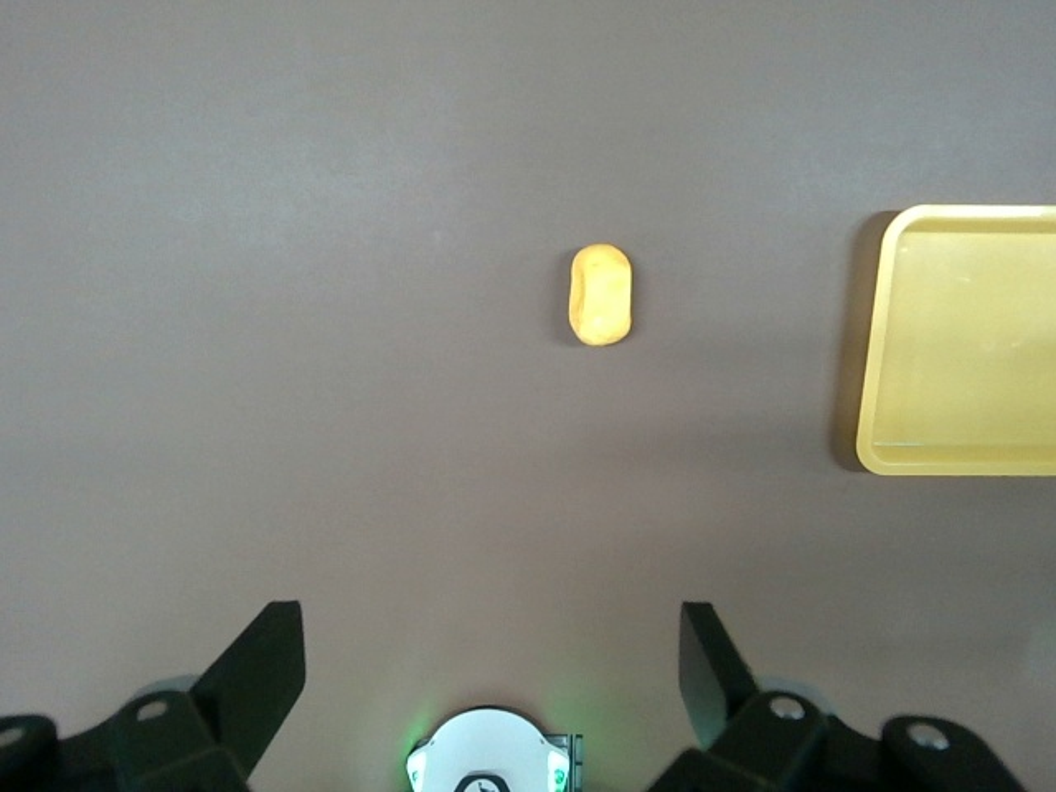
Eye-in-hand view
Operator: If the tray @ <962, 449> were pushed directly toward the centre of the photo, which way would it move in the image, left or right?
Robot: left
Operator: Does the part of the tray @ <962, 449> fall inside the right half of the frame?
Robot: yes
